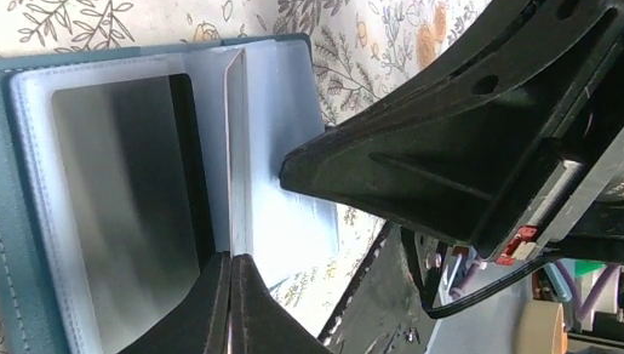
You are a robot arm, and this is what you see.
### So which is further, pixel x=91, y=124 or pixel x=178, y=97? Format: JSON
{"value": "pixel x=178, y=97"}

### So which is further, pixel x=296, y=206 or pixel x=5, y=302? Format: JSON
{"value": "pixel x=296, y=206"}

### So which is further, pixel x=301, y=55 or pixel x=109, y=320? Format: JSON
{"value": "pixel x=301, y=55"}

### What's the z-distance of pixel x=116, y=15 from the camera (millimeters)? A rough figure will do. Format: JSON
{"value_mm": 150}

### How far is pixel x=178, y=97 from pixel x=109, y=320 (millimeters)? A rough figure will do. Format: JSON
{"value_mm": 71}

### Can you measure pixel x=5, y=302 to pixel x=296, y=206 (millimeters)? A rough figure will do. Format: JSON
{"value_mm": 123}

